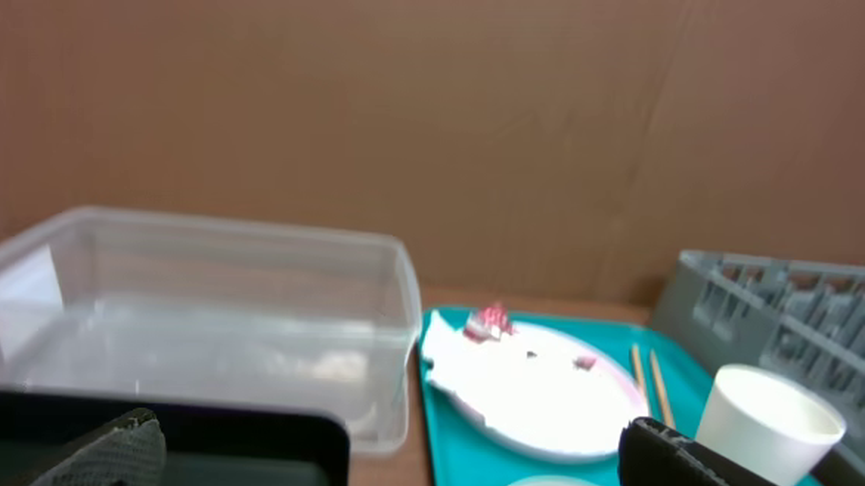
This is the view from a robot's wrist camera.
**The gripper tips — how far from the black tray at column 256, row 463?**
About 27.9 cm from the black tray at column 256, row 463.

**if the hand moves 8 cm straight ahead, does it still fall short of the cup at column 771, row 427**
Yes.

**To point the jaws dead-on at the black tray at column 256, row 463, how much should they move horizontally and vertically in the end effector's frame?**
It's 9.6 cm left and 19.9 cm down in the gripper's frame.

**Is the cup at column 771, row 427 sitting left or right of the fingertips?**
Going by the photo, right.

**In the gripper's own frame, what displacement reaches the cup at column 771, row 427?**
In the gripper's own frame, the offset from the fingertips to the cup at column 771, row 427 is 25.1 cm right, 16.2 cm down and 16.6 cm forward.

